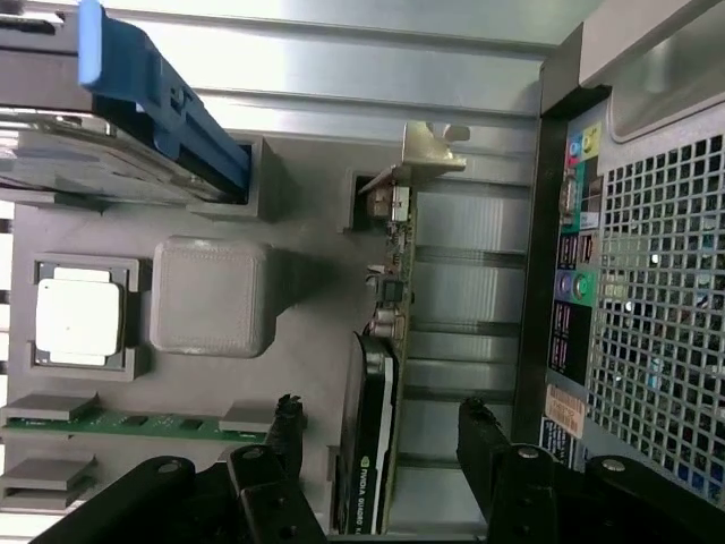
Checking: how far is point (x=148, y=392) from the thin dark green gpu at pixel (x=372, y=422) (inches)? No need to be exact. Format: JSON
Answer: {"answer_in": 6}
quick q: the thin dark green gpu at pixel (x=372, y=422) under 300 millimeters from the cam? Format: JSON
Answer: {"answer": true}
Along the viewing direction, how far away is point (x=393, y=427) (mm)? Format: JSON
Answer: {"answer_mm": 174}
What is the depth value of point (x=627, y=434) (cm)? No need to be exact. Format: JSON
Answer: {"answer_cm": 18}
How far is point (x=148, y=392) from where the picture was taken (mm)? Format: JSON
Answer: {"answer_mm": 246}
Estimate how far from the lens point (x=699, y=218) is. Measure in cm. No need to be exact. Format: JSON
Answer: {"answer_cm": 14}
